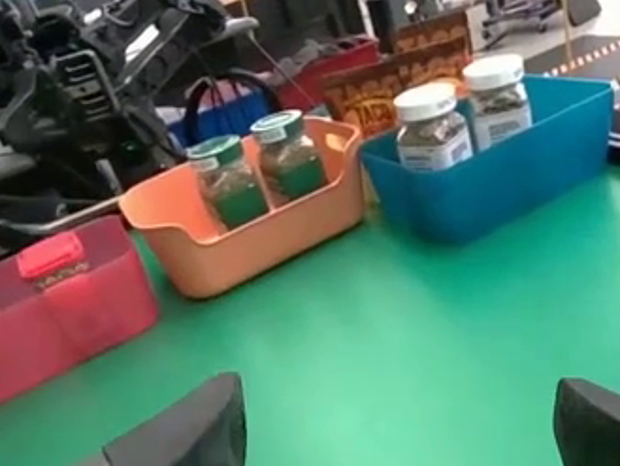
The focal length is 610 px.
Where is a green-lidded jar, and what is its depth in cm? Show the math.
Location: (291, 161)
Endpoints: (270, 116), (305, 196)
Span in the image = sqrt((305 - 270)^2 + (196 - 116)^2) = 87 px
Physical span: about 6.9 cm
Depth = focal length * physical span / span in the image = 610 * 6.9 / 87 = 48.4 cm
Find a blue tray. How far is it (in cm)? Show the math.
Location: (455, 204)
Endpoints: (382, 205), (611, 112)
Span in the image = sqrt((611 - 382)^2 + (205 - 112)^2) = 247 px
Physical span: about 19.4 cm
Depth = focal length * physical span / span in the image = 610 * 19.4 / 247 = 47.9 cm
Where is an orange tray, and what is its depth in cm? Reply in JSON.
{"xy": [212, 257], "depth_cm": 48.3}
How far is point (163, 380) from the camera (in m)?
0.43
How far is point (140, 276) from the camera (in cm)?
47.9
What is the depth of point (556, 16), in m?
4.60
